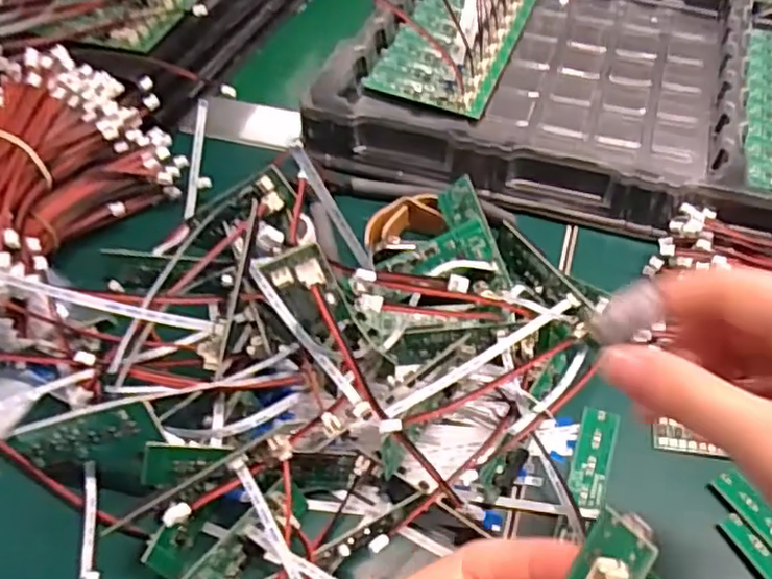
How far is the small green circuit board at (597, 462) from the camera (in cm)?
31.9
